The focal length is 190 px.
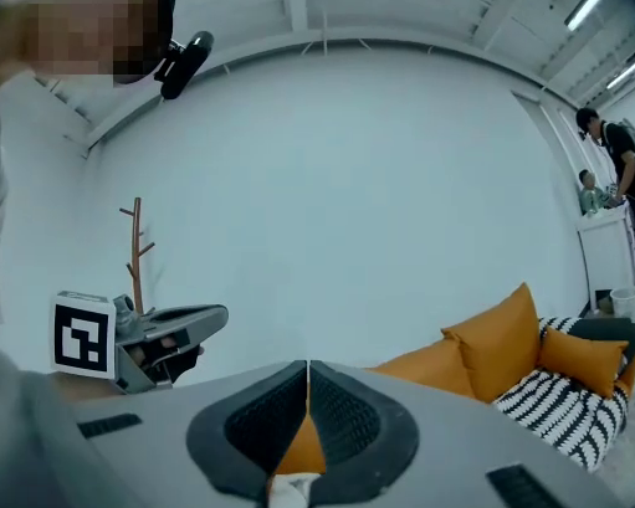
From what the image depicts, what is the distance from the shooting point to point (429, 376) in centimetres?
50.5

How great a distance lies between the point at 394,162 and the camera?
2.854 feet

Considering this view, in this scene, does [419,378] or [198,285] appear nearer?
[419,378]

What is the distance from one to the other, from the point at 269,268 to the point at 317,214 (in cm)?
31.5

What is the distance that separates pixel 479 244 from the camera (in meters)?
0.803

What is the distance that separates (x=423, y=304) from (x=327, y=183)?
2.264ft

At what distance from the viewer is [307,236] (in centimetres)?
79.8

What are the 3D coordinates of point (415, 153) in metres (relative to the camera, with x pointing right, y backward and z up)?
(0.521, -0.884, 0.536)

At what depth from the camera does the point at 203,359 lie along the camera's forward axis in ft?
2.294

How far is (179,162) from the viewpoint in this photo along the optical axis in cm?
87.6

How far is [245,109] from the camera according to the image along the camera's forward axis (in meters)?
0.934

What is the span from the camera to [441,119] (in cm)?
94.0

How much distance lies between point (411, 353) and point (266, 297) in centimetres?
61.3

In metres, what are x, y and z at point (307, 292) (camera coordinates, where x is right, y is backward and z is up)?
(-0.040, -0.756, -0.157)

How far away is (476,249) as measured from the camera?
0.798 m

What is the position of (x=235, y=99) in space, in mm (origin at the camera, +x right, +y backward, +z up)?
(-504, -953, 988)

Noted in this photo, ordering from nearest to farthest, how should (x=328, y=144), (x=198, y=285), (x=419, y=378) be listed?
(x=419, y=378) → (x=198, y=285) → (x=328, y=144)

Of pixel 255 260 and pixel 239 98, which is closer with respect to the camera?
pixel 255 260

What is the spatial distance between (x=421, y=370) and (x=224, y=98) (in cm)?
175.1

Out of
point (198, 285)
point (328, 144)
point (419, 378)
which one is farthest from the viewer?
point (328, 144)

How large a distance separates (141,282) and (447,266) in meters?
1.542

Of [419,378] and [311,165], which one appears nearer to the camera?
[419,378]

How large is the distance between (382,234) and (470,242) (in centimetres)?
48.1
